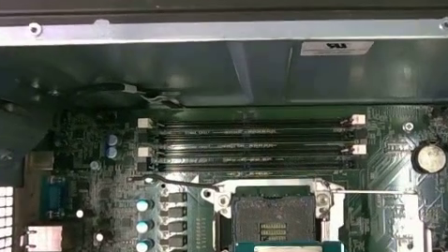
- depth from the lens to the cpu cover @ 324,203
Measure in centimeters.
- 25.9 cm
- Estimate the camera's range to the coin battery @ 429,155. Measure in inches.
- 10.3 in
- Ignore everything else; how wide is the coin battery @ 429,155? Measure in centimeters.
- 2.4 cm
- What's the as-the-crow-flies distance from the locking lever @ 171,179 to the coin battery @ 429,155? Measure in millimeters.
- 185 mm
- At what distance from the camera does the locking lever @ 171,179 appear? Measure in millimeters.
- 268 mm
